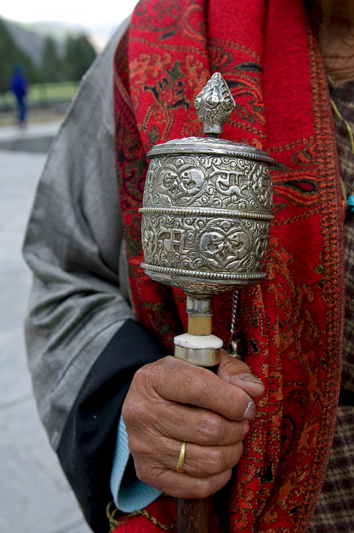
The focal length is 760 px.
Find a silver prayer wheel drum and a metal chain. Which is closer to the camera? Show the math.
Silver prayer wheel drum: pixel (207, 206), depth ≈ 43.4 cm
Metal chain: pixel (233, 328), depth ≈ 52.2 cm
Comparison: 43.4 < 52.2
Answer: silver prayer wheel drum
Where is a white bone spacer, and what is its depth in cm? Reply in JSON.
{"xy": [198, 341], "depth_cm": 47.1}
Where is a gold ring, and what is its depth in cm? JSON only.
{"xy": [181, 458], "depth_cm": 48.0}
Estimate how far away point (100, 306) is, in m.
0.629
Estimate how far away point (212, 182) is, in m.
0.433
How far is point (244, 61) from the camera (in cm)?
54.7
